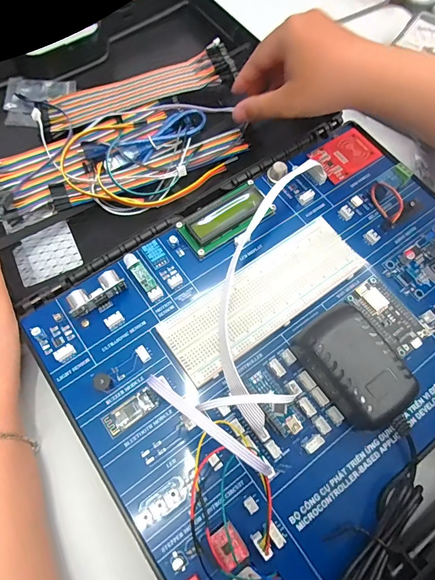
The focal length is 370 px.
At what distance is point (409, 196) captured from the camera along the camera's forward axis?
1.109 ft

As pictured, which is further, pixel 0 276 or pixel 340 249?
pixel 340 249

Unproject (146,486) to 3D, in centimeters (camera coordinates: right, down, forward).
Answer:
(-4.6, 12.9, 24.3)

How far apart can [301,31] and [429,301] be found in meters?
0.230

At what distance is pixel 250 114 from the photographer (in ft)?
1.101

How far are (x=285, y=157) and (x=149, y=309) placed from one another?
0.618 feet

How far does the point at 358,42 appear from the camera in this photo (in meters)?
0.263

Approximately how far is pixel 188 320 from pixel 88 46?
33.6 centimetres

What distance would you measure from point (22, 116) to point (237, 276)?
29.9 cm

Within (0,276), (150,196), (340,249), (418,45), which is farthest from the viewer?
(418,45)

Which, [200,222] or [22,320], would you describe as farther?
[200,222]

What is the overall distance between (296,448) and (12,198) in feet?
1.028

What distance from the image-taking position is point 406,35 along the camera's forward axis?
0.419m

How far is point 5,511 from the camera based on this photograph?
221mm

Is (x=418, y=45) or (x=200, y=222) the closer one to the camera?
(x=200, y=222)

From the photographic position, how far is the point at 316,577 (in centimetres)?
22.6

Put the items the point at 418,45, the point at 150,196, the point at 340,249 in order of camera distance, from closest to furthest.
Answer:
1. the point at 340,249
2. the point at 150,196
3. the point at 418,45

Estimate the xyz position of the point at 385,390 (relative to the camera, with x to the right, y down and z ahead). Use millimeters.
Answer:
(107, 65, 238)

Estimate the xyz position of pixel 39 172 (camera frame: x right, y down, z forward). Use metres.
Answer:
(-0.163, -0.108, 0.340)

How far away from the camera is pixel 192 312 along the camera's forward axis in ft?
0.911

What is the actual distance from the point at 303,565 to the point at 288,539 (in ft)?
0.053

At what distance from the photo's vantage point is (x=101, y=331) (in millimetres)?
279

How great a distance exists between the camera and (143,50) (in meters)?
0.479
